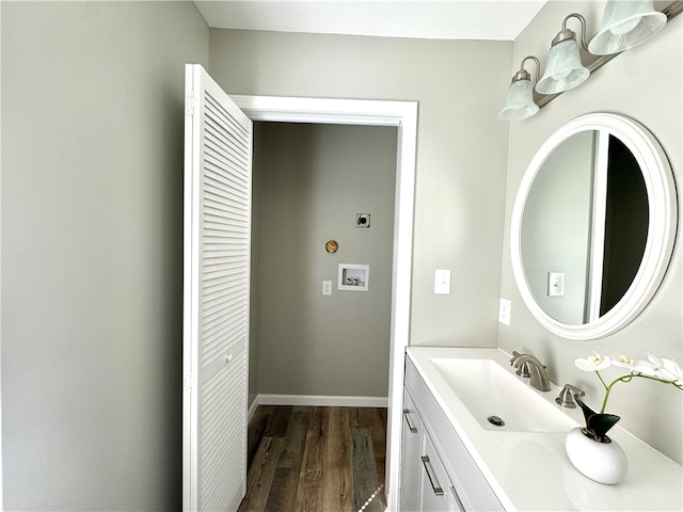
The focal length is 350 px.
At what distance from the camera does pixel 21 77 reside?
2.54ft

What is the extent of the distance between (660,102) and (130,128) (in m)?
1.57

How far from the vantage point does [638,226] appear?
1.01 m

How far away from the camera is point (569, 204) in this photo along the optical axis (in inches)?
51.4

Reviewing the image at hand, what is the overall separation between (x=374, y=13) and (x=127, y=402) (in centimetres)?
186

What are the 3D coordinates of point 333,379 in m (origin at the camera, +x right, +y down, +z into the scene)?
(-0.07, 1.09, 3.12)

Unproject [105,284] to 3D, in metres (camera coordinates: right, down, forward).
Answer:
(-0.71, 0.08, 1.05)

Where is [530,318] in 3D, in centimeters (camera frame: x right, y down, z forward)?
(84, 28, 156)

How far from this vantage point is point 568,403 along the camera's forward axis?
117 cm

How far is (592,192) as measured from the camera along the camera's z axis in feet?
3.90

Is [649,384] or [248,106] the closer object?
[649,384]

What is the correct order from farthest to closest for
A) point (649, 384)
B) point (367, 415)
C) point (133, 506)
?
point (367, 415)
point (133, 506)
point (649, 384)

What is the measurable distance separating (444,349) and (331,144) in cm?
195

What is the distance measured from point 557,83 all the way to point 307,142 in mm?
2049

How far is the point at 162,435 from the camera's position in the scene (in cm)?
141

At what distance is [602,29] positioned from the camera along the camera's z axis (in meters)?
0.99

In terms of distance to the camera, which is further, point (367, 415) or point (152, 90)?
point (367, 415)

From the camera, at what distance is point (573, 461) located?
2.73 feet

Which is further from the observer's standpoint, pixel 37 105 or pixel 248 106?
pixel 248 106

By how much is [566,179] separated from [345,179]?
1.89m

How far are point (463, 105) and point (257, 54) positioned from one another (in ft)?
3.52

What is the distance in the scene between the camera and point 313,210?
3004 mm

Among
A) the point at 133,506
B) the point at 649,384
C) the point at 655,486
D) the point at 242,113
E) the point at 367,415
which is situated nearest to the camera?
the point at 655,486
